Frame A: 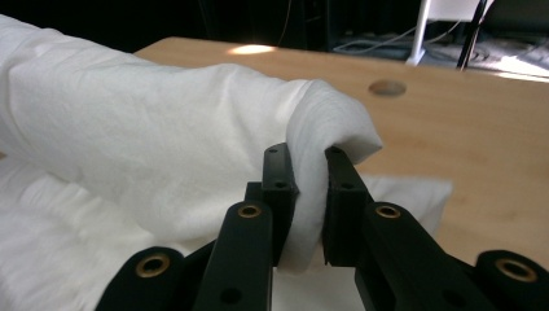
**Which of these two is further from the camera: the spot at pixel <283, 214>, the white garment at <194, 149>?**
The white garment at <194, 149>.

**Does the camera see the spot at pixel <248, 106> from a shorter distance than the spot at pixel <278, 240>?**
Nope.

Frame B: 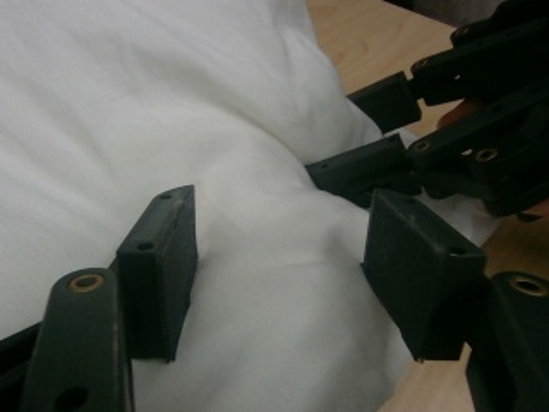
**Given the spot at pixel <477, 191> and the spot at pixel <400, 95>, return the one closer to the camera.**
The spot at pixel <477, 191>.

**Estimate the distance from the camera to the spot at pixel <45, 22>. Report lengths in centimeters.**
Roughly 15cm.

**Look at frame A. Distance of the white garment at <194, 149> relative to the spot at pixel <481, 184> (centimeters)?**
Roughly 24cm.

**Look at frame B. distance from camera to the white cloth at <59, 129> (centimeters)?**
Roughly 14cm.

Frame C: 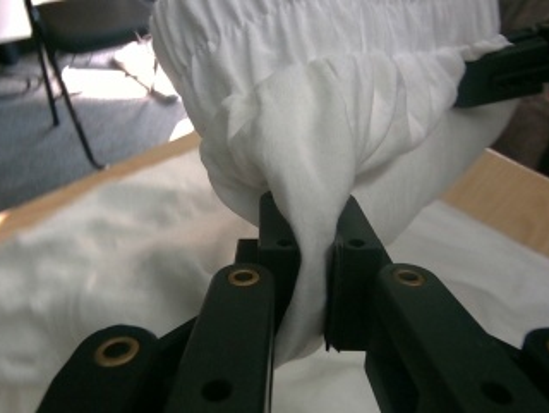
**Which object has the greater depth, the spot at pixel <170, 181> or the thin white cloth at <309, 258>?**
The spot at pixel <170, 181>.

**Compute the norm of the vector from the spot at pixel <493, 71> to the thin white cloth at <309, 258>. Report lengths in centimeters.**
Roughly 14cm.

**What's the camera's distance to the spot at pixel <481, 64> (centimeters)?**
Roughly 17cm.

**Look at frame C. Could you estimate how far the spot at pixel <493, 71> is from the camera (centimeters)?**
Roughly 17cm.

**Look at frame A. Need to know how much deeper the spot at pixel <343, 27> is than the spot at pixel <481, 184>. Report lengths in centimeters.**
Roughly 187cm.

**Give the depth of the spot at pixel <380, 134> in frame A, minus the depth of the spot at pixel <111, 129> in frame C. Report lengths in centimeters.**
-118cm.

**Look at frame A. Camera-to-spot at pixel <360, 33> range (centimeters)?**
Roughly 215cm.

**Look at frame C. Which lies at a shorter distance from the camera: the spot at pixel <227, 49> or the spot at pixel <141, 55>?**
The spot at pixel <227, 49>.

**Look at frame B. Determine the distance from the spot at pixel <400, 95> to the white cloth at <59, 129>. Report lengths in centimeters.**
Roughly 15cm.

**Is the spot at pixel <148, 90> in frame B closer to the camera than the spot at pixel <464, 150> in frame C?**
Yep.

